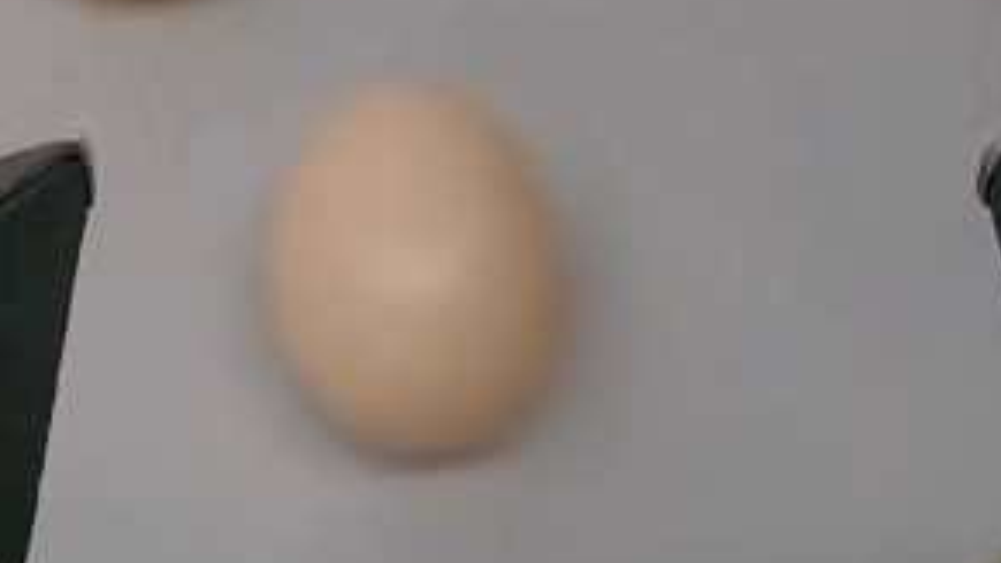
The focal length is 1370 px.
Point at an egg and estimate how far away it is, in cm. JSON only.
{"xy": [415, 257], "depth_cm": 16.9}
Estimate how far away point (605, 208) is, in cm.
20.3
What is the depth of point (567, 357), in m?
0.190
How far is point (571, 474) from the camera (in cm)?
18.2
